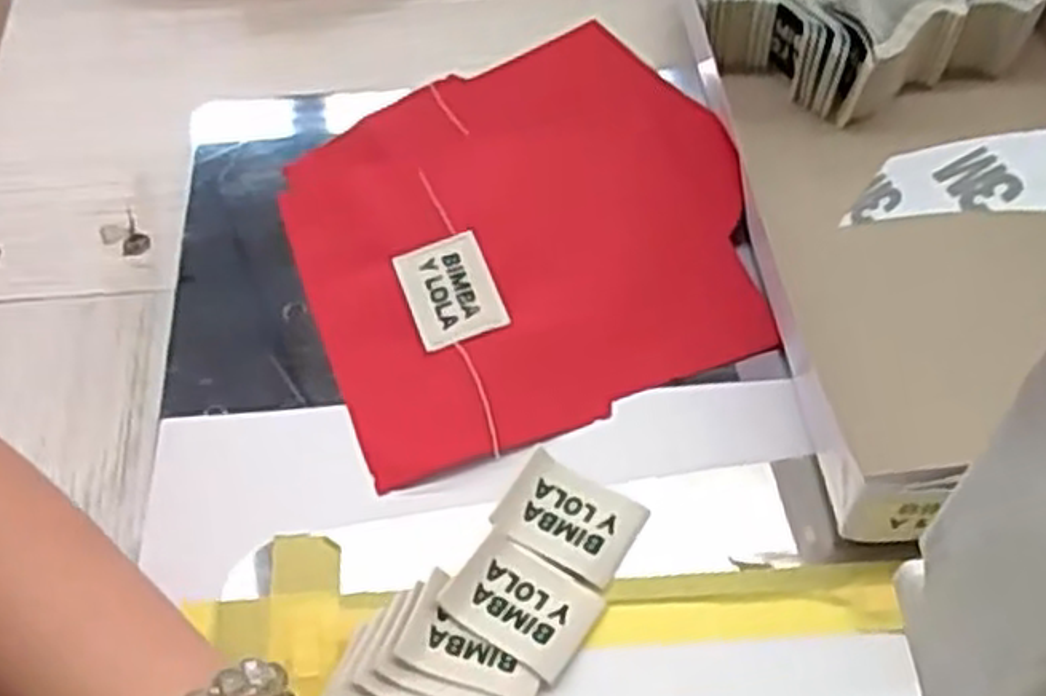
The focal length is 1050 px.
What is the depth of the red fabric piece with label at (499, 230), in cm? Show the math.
Opposite edges: (314, 326), (738, 157)
Actual size ≈ 19.0 cm
Apparent size = √((738 - 314)² + (326 - 157)²) = 456 px
Distance from the camera = focal length × actual size / apparent size = 1050 × 19.0 / 456 = 43.8 cm
